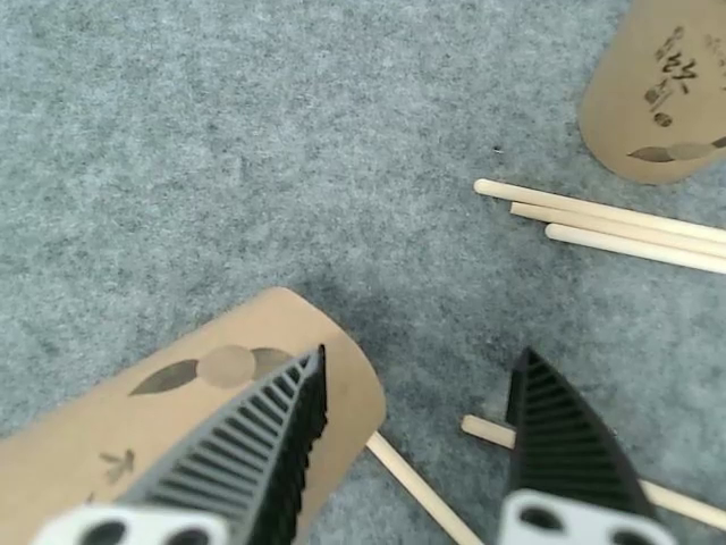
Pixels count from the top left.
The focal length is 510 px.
what depth is point (43, 248) at
(in metres) A rough figure will do. Return JSON.

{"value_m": 0.17}

Work out how far point (197, 475) is from the camera's viewpoint. (in metres) A rough figure will do. Return JSON.

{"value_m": 0.09}

Please report the distance between the lens and point (184, 150). (in metres) A rough figure will do. Return JSON.

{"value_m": 0.17}

Depth to point (306, 183), please. (in metres) A rough figure will do. Return JSON.

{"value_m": 0.17}

please estimate depth for point (602, 122)
(in metres) A rough figure will do. Return JSON.

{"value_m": 0.16}

How far is point (387, 32) from where the picture was taken? (in metres) A rough figure will do. Return JSON.

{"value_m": 0.18}

